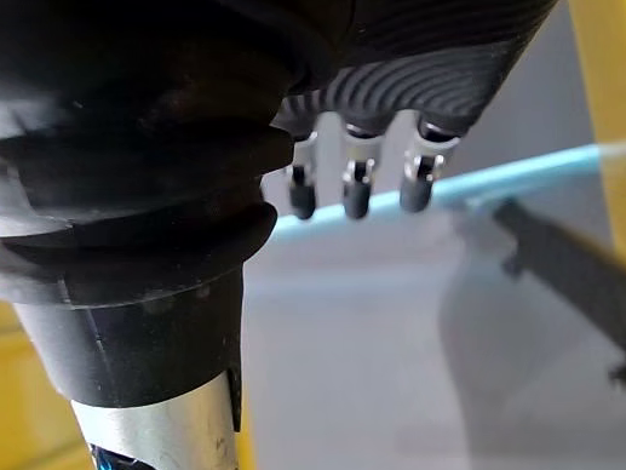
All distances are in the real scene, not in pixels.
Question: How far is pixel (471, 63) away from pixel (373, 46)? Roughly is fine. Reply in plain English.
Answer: Around 28 mm.

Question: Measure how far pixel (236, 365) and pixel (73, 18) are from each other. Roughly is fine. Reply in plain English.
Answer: About 62 mm apart.

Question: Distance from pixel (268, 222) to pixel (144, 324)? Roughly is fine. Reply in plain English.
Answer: Around 28 mm, point to point.

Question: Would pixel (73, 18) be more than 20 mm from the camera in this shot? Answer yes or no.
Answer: yes

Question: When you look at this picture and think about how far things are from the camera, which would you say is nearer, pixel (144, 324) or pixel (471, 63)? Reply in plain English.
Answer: Closer: pixel (144, 324)

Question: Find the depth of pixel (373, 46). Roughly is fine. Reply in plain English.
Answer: 78 mm, roughly.

